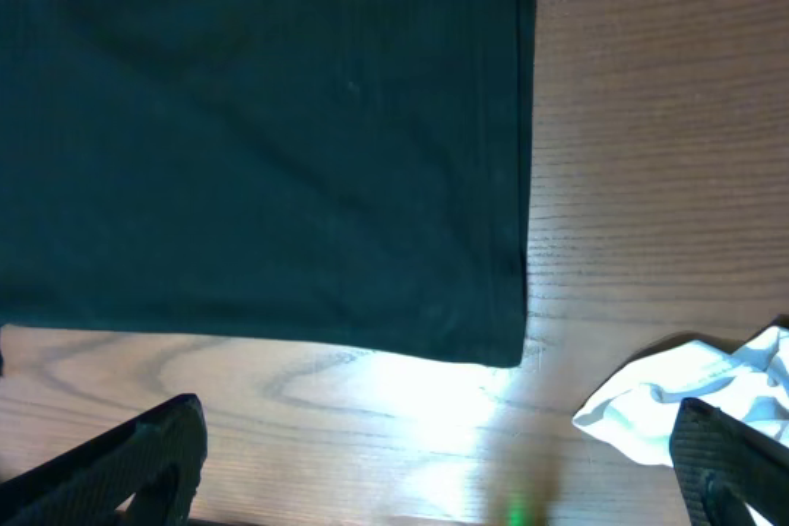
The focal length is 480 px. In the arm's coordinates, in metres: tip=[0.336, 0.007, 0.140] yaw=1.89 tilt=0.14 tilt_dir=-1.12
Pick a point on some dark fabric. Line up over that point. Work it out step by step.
Dark fabric: pixel (252, 168)
Going straight down, the gripper lands at: (484, 197)
Gap right in the image: about -0.123 m
Gap up in the image: about 0.009 m
Image right, in the arm's axes = (cos(yaw), sin(yaw)) = (cos(1.89), sin(1.89)) = (-0.314, 0.949)
Image up, in the arm's axes = (-sin(yaw), cos(yaw)) = (-0.949, -0.314)
Move = gap right * image right + gap up * image up = -0.123 * (-0.314, 0.949) + 0.009 * (-0.949, -0.314) = (0.030, -0.120) m
New position = tip + move = (0.336, 0.007) + (0.030, -0.120) = (0.366, -0.113) m
Length of the move = sqrt(0.030^2 + (-0.120)^2) = 0.124 m
Lined up before the move (within 0.02 m)? 0.124 >= 0.02, so no
